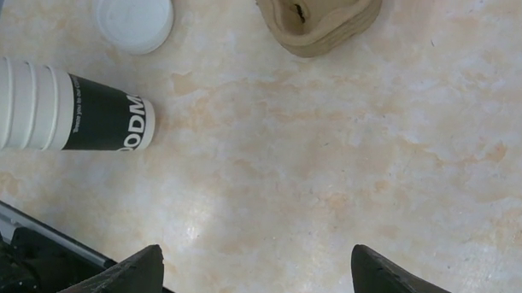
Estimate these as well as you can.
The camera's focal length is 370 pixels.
How big is the gap between the gripper tips and the white lid located at column 134, row 14, in mm? Just the number.
409
